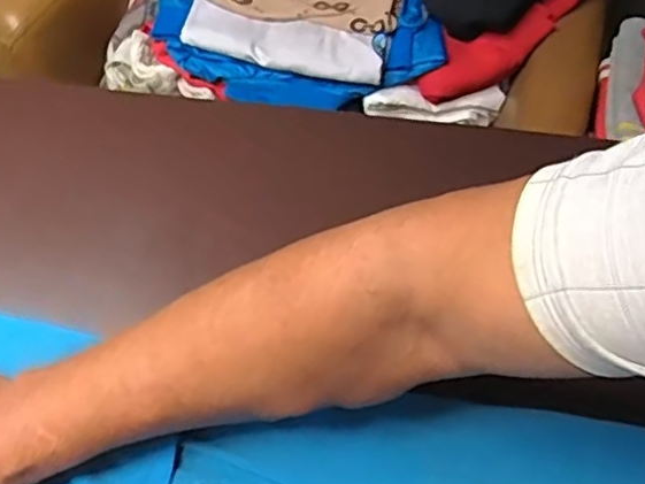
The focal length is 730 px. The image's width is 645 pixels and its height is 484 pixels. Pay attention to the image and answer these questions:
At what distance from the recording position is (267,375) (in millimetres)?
357

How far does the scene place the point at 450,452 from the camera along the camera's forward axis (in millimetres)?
445

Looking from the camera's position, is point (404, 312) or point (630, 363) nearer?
point (630, 363)

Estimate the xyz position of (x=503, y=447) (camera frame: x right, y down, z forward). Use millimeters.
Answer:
(107, 121, 446)

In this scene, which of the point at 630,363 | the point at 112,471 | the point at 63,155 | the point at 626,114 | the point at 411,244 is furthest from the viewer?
the point at 626,114

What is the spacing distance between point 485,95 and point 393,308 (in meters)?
0.59

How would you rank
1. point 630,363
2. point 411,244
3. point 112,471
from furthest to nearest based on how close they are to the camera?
1. point 112,471
2. point 411,244
3. point 630,363

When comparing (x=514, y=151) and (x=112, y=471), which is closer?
(x=112, y=471)

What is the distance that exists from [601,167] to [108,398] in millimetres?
260

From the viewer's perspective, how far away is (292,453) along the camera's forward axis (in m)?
0.44

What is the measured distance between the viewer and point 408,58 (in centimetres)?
81.6

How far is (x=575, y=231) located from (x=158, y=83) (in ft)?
2.12

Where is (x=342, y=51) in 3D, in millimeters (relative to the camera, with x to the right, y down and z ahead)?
(22, -218, 814)

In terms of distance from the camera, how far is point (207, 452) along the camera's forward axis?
0.44 meters

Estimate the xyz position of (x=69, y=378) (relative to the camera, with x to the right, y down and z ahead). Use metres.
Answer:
(-0.132, 0.070, 0.387)

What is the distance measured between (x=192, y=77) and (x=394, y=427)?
0.52m

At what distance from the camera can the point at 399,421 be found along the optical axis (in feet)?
1.48

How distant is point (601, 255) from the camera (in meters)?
0.28

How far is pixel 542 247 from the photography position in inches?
11.49

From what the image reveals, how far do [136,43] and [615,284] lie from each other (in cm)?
69.5

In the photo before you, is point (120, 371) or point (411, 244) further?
point (120, 371)

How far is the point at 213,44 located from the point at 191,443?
0.52 m

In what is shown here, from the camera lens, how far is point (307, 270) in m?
0.35
